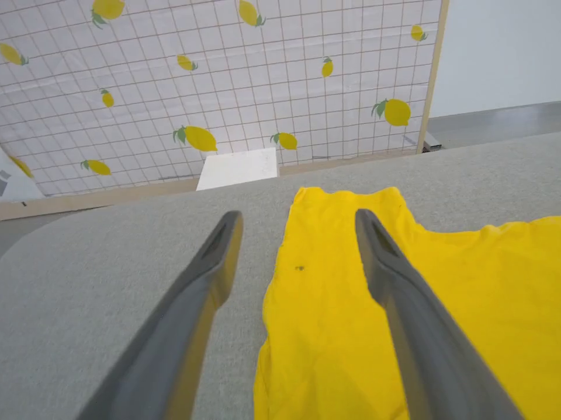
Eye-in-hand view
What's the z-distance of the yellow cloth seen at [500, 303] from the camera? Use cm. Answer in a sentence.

The range from the camera to the yellow cloth seen at [500, 303] is 20.0 cm.

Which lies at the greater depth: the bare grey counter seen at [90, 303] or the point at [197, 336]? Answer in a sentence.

Of the bare grey counter seen at [90, 303] and the point at [197, 336], the more remote from the camera is the bare grey counter seen at [90, 303].

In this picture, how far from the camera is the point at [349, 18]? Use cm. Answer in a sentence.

From the lens, the point at [349, 18] is about 65.6 cm away.

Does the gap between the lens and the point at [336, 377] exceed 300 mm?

nope

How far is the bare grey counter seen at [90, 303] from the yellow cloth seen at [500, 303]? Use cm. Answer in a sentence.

A straight line from the bare grey counter seen at [90, 303] to the yellow cloth seen at [500, 303] would be 34.2 cm long.

